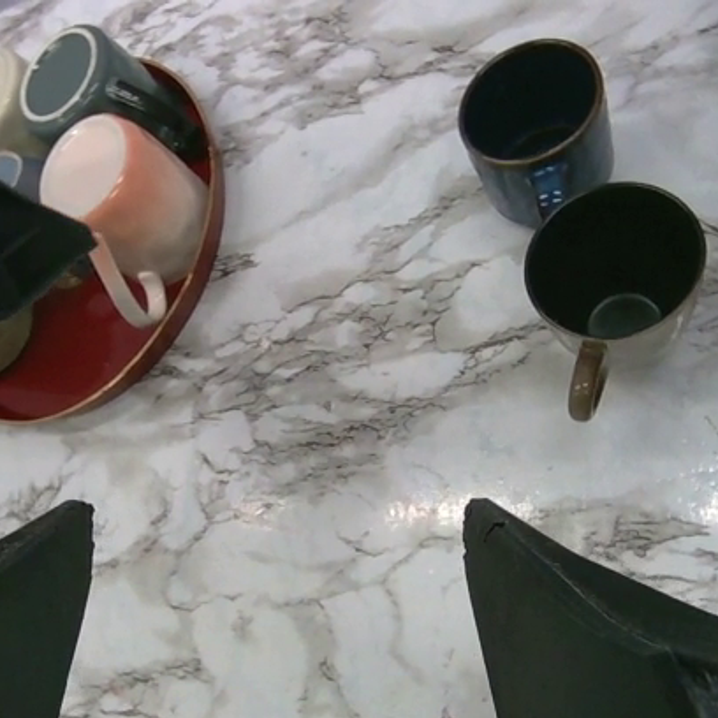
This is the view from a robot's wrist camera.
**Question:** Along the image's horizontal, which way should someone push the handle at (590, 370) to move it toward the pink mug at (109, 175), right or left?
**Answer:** left

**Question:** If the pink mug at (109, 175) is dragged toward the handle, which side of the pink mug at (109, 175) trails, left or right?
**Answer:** left

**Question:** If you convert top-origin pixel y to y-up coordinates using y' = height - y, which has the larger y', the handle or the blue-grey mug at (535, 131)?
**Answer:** the blue-grey mug

